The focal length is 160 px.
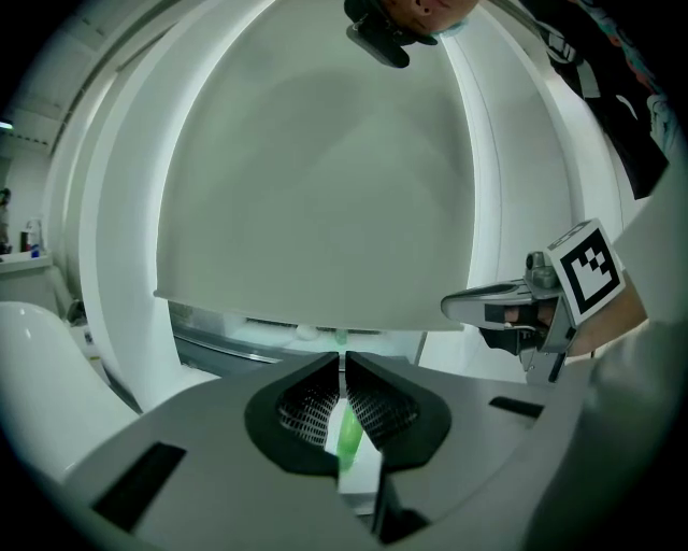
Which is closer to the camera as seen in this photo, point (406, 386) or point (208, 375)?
point (406, 386)

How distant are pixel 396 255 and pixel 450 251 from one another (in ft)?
0.43

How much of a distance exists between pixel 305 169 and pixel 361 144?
0.421 ft

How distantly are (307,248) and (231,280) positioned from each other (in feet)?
0.63

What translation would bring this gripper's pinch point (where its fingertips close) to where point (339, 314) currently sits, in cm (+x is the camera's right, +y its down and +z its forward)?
(-1.7, 3.1, 22.5)

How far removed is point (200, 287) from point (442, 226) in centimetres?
58.1

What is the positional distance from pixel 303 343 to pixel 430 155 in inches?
32.51

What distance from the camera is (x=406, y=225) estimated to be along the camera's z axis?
31.1cm

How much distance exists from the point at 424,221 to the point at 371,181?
0.14 metres

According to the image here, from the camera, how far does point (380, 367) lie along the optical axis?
0.08 metres

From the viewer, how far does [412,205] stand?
0.998ft

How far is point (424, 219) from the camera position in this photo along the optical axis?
309 millimetres

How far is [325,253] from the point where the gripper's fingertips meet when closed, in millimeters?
232

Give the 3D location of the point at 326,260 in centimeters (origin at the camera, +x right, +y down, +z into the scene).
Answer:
(-3.4, -2.8, 31.9)

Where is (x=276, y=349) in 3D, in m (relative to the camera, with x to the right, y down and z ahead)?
(-0.308, 0.345, 0.684)

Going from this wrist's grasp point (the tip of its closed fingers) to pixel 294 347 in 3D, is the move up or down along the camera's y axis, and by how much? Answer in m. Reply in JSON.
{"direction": "down", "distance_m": 0.288}

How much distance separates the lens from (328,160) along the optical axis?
11.41 inches

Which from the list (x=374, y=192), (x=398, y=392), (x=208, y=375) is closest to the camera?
(x=398, y=392)

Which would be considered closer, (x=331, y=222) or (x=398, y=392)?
(x=398, y=392)

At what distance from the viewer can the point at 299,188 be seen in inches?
11.73

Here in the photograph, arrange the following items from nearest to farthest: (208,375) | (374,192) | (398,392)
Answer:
(398,392), (374,192), (208,375)

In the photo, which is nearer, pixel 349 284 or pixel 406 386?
pixel 406 386

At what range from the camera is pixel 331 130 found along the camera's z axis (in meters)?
0.28

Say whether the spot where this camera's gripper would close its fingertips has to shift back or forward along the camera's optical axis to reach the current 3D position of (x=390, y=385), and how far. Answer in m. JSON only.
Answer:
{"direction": "back", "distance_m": 0.045}

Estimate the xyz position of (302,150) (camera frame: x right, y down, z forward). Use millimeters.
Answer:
(-85, -261, 285)

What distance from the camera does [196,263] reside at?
31.5 cm

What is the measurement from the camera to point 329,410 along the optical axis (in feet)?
0.30
